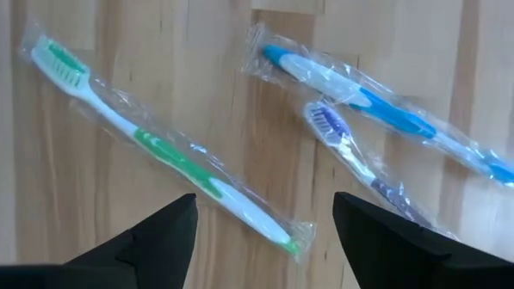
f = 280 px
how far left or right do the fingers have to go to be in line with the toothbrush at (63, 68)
left: 10.7 centimeters
